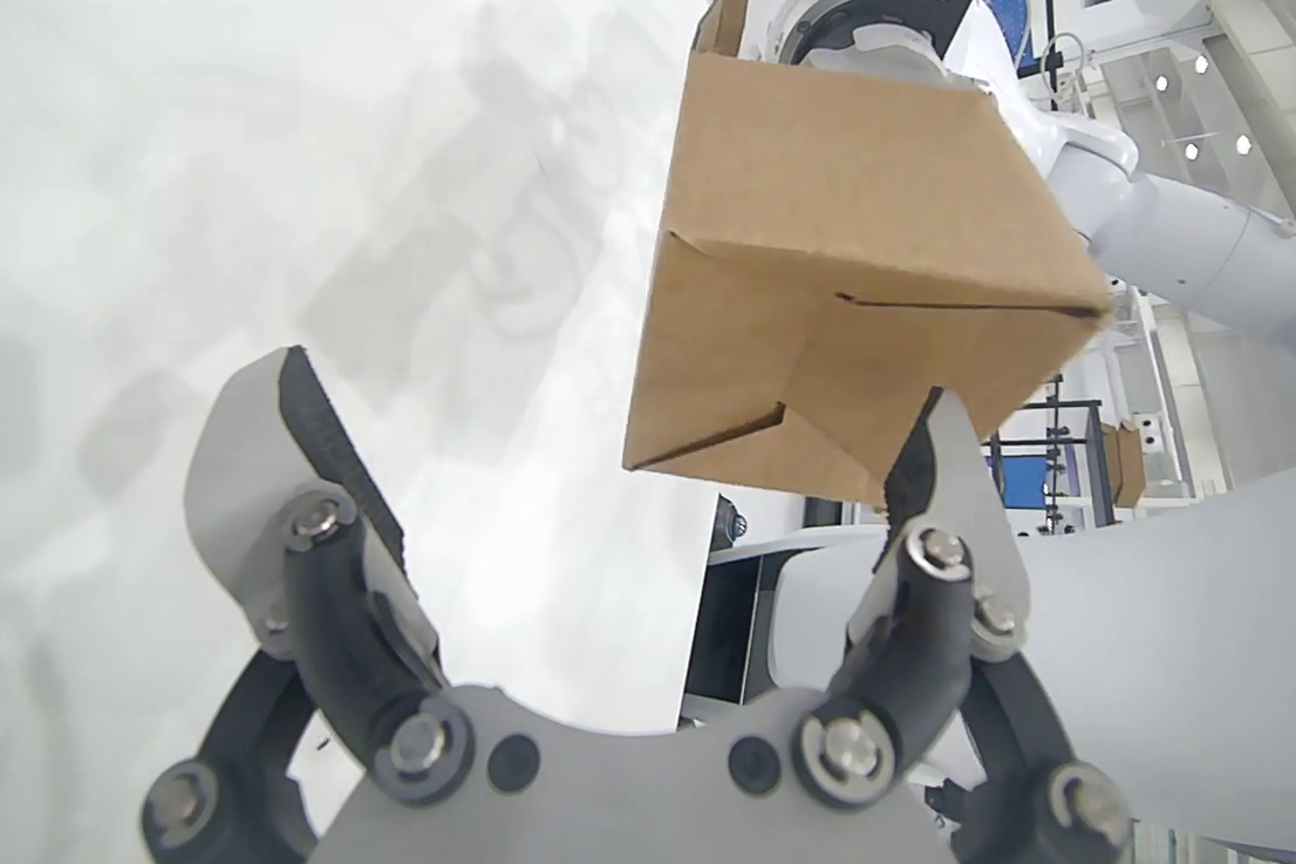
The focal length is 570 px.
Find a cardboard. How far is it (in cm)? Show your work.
Pixel: (864, 244)
Edges: (663, 219), (1106, 294)
Size in pixels = √((1106 - 663)² + (294 - 219)²) = 449 px
Real size ≈ 7.9 cm
Distance = focal length × real size / size in pixels = 570 × 7.9 / 449 = 10.0 cm
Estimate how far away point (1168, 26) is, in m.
3.726
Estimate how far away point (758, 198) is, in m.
0.104
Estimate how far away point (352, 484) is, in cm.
8.9
